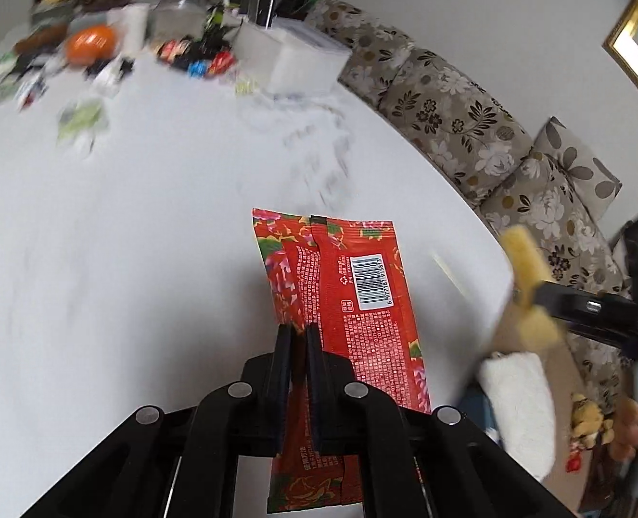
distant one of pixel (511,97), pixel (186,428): pixel (511,97)
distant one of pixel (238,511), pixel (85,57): pixel (85,57)
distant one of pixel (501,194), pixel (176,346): pixel (501,194)
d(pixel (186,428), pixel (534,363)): 0.994 metres
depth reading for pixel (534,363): 0.700 metres
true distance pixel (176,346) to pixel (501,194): 1.458 metres
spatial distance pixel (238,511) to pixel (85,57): 0.658 metres
